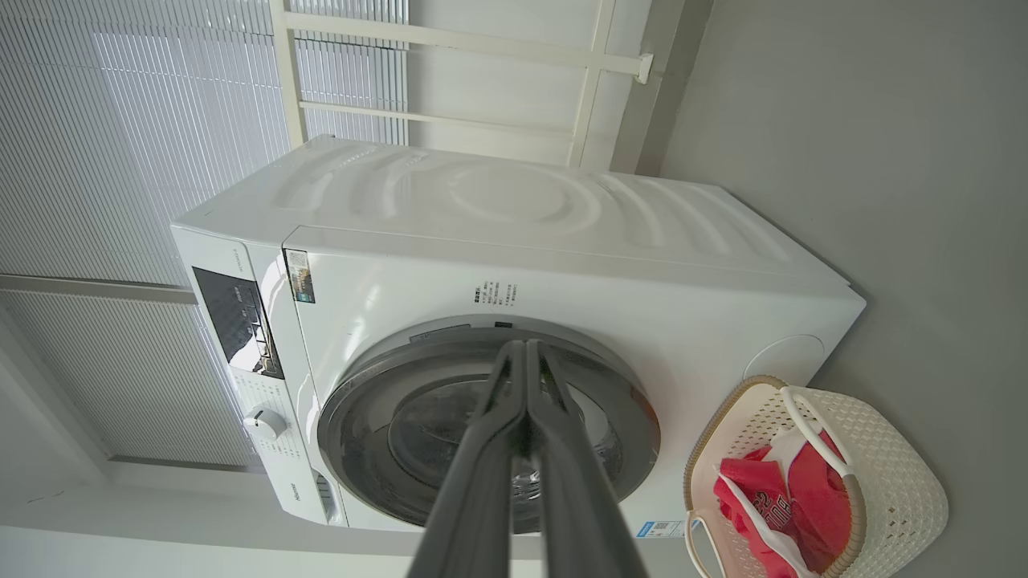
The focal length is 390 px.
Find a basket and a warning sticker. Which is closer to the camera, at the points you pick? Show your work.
Basket: pixel (894, 488), depth ≈ 34.5 cm
Warning sticker: pixel (298, 267), depth ≈ 43.8 cm
Compare the depths: 34.5 < 43.8
Closer: basket
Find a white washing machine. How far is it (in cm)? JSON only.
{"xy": [383, 258], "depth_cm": 43.3}
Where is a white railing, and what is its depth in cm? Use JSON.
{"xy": [590, 59], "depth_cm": 112.6}
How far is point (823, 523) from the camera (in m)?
0.419
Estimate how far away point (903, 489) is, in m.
0.346
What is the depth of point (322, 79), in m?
1.247
